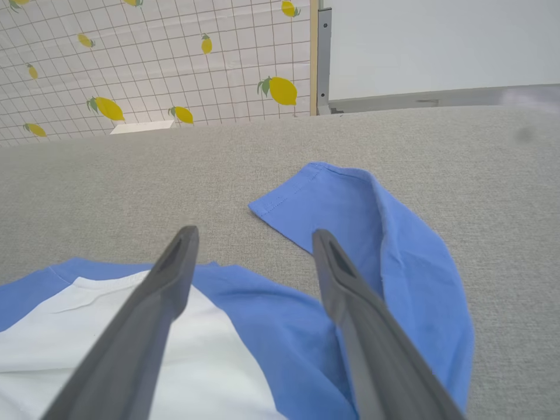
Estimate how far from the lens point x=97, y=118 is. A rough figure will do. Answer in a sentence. From the viewpoint of this photo, point x=97, y=118 is 93 cm away.
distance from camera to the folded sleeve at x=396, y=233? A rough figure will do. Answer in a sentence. In this image, the depth of the folded sleeve at x=396, y=233 is roughly 23 cm.
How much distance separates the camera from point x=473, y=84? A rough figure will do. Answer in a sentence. In camera coordinates, point x=473, y=84 has a depth of 104 cm.
